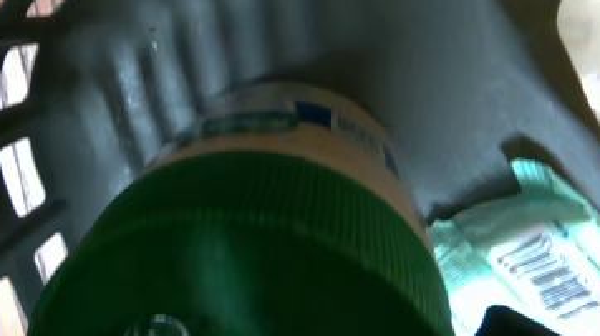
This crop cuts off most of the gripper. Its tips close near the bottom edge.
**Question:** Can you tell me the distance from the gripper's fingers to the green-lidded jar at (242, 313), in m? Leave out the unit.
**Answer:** 0.025

